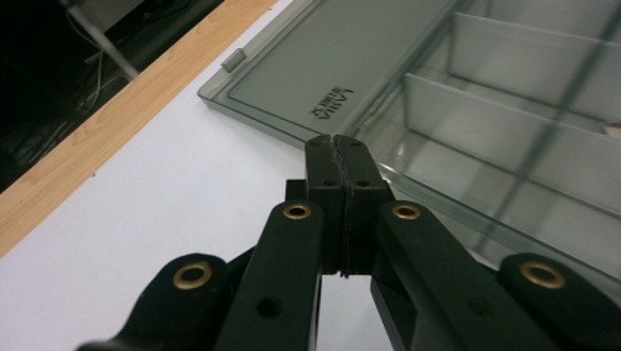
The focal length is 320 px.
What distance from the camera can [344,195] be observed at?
0.085m

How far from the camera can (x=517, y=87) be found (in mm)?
170

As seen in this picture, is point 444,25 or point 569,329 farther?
point 444,25

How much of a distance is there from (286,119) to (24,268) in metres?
0.195

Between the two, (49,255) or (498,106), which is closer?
(498,106)

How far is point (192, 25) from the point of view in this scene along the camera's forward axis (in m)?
1.628

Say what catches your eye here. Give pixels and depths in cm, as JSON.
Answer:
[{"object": "lid", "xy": [330, 66], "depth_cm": 22.6}]

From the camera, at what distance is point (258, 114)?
21.2 cm

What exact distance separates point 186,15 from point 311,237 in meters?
1.960

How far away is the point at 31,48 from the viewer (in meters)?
1.242

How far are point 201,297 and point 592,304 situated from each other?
0.066m

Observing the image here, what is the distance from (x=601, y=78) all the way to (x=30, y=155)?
1.880 m

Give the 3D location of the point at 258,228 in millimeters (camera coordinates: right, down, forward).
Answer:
(-29, 30, 178)

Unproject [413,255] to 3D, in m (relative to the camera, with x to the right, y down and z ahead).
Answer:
(0.020, 0.016, 0.063)

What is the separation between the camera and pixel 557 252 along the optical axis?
13.4 cm

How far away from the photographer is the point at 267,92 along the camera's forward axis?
22.3 centimetres

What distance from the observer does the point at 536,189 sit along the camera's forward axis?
0.483ft
